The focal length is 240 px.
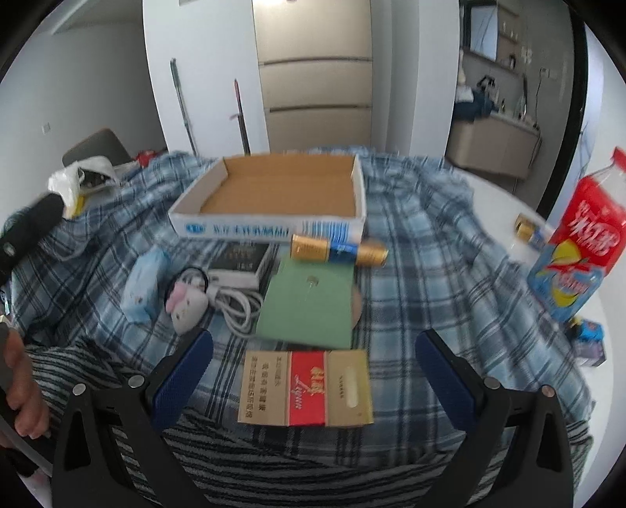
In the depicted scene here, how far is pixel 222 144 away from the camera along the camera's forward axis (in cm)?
154.5

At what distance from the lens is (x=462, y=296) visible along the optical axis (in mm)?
215

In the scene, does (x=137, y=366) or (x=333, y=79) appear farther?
(x=333, y=79)

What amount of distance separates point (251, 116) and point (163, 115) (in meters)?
0.71

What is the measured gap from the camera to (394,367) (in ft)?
0.58

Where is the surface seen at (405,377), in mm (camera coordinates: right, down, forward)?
(76, 95, 169)

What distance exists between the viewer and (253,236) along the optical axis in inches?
10.34

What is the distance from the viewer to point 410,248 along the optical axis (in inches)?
10.83

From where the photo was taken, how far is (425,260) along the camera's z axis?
0.26 meters

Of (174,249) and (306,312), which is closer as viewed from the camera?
(306,312)

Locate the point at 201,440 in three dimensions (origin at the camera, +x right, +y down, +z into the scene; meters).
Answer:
(-0.087, 0.141, 0.134)

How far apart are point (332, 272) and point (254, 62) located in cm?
160.8

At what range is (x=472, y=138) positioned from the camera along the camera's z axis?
3.428 feet

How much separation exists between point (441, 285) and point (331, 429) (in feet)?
0.59

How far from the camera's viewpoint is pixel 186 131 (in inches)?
56.13

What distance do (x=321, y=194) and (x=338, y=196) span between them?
26 millimetres
